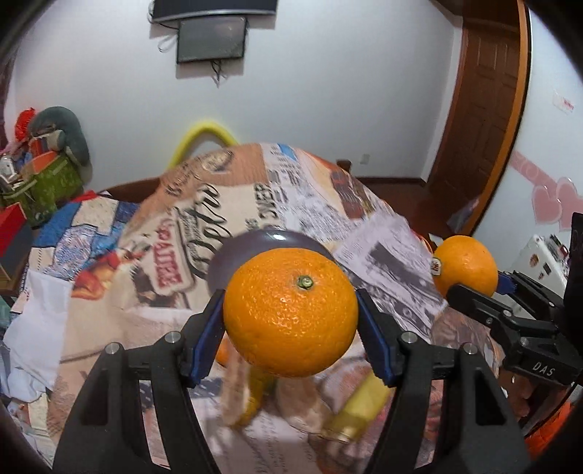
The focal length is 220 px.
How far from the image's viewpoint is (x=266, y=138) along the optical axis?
4.677ft

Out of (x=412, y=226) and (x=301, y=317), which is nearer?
(x=301, y=317)

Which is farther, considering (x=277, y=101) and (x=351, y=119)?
(x=351, y=119)

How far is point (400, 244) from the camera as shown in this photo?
1.417 ft

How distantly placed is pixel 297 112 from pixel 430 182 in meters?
1.593

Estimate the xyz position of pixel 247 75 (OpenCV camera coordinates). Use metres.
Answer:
(-0.276, -0.978, 1.094)

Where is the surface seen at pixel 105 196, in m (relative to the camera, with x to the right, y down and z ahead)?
(-0.789, -0.164, 0.688)

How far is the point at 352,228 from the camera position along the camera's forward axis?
45.6 centimetres

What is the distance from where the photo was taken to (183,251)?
347 millimetres

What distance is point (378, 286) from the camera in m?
0.328

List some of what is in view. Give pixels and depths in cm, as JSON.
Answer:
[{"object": "bench", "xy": [120, 317], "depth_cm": 22.9}, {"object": "purple plate", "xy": [255, 243], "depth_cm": 37.3}]

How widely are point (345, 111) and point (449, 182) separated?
125.5 centimetres

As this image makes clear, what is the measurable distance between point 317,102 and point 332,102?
119 mm

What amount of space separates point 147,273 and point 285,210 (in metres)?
0.319

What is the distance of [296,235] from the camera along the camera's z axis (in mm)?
388

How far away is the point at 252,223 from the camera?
44.5 cm

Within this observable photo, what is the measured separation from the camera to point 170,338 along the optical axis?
2.79 inches

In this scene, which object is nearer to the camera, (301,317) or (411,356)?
(411,356)
